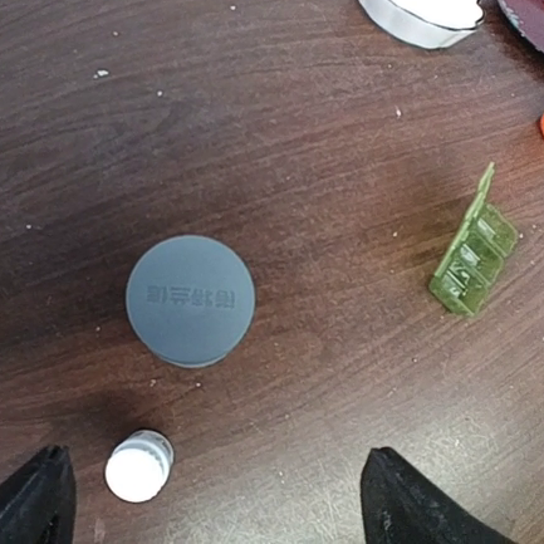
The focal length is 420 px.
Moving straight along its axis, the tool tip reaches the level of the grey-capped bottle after 8.0 centimetres.
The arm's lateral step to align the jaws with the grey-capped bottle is 1.1 centimetres left.
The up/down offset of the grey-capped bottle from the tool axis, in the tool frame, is 0.3 centimetres up.
